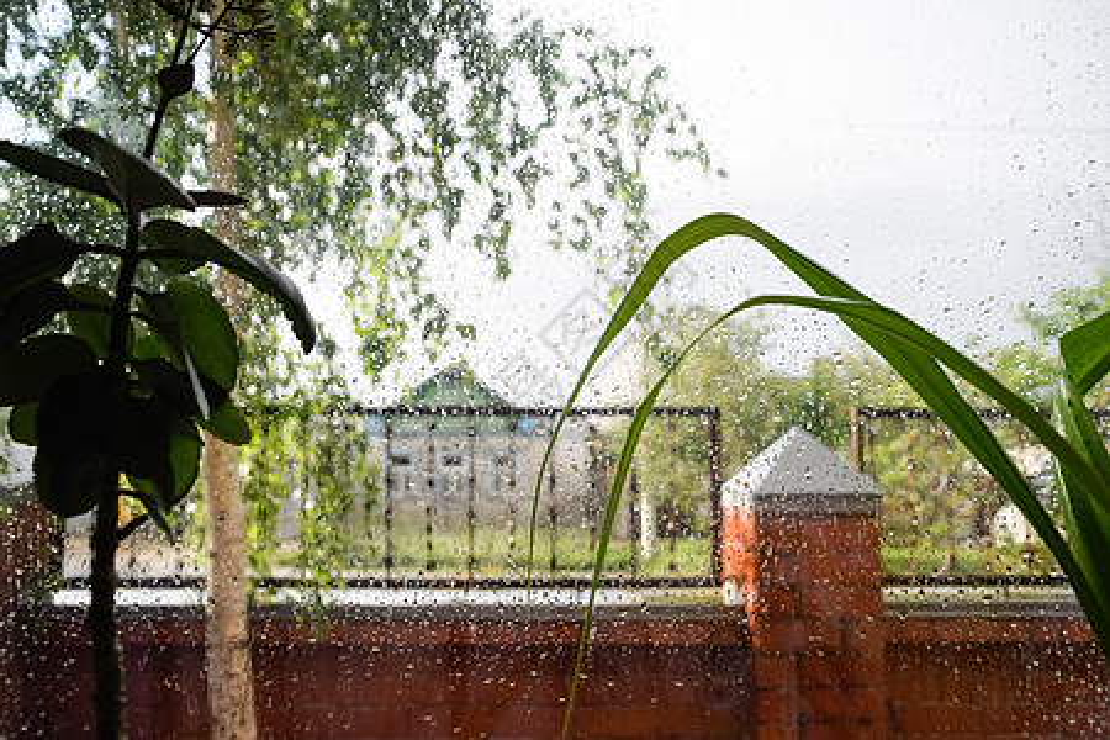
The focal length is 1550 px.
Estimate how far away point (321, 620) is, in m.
4.83
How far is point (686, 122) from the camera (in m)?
4.84
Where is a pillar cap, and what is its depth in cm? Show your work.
Pixel: (800, 479)
Opposite edges: (733, 477), (881, 489)
Size in pixels = sqrt((881 - 733)^2 + (489 - 477)^2) = 148 px
Real size: about 46.0 cm
Distance = focal length * real size / size in pixels = 1550 * 46.0 / 148 = 481.8 cm
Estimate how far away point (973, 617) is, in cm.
478.2
